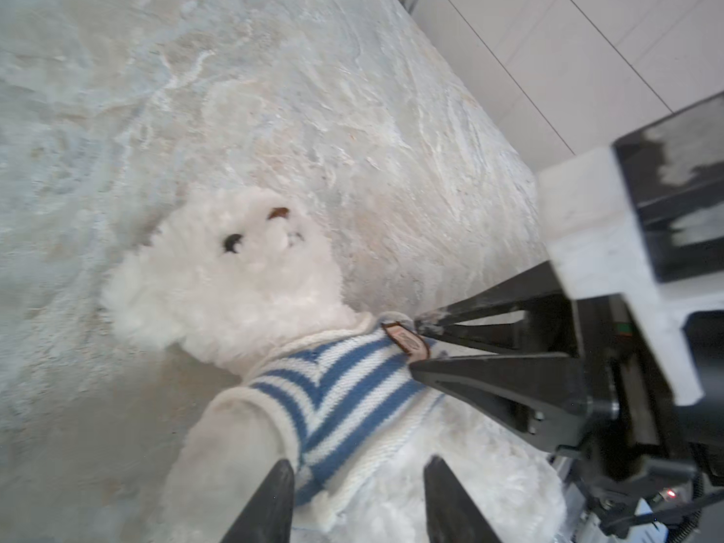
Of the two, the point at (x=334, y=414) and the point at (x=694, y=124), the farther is the point at (x=334, y=414).
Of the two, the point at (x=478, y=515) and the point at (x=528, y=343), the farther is the point at (x=528, y=343).
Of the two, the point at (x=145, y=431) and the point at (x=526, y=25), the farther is the point at (x=526, y=25).
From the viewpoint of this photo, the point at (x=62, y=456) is 179 millimeters away.
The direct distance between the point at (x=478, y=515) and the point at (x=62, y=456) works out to 232 millimeters.
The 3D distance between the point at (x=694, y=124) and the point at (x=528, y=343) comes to 130 millimeters.
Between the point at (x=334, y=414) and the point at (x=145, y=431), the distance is 129 millimeters.
